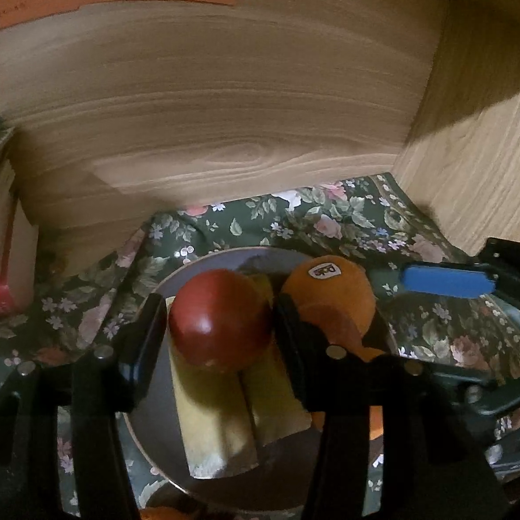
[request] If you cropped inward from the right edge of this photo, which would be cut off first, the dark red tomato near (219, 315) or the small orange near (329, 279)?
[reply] the small orange
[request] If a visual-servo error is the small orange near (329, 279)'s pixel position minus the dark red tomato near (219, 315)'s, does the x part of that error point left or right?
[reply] right
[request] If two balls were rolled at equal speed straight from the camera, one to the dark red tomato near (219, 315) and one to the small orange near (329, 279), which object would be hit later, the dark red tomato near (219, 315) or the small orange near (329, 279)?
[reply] the small orange
